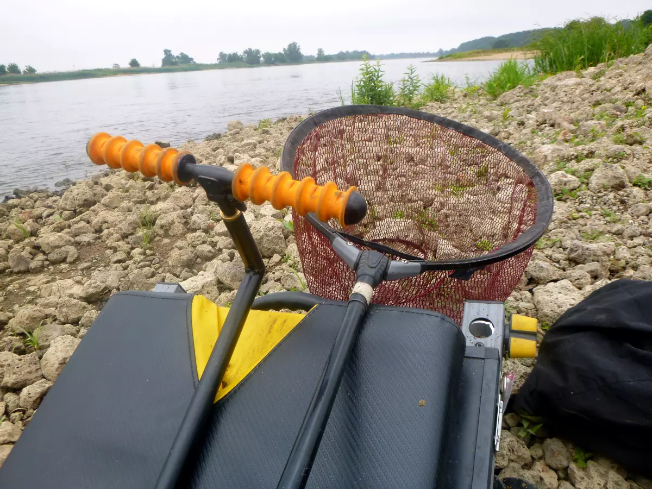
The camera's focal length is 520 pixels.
I want to know how far the orange spiral rod rest at [290, 193] is from the camera. [millimeters] 509
